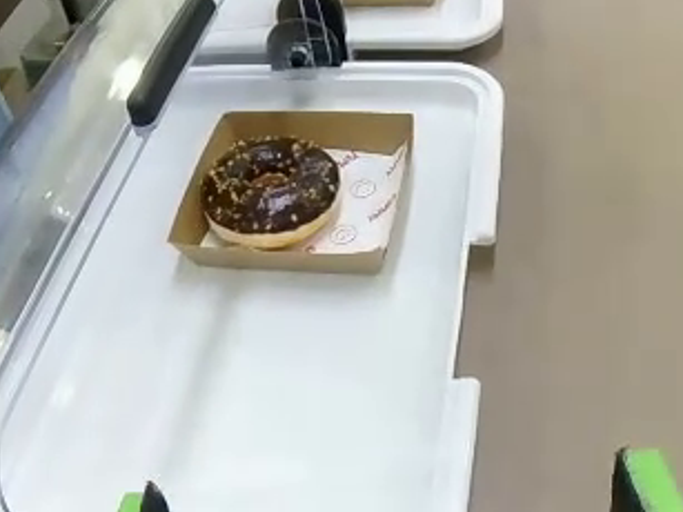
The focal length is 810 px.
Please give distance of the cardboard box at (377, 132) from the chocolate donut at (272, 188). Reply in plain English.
9.7 cm or so.
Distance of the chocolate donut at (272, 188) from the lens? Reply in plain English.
I'd say 51.2 cm.
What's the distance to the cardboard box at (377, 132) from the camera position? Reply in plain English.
I'd say 56.2 cm.
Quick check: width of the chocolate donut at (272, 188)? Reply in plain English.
Approximately 9.0 cm.
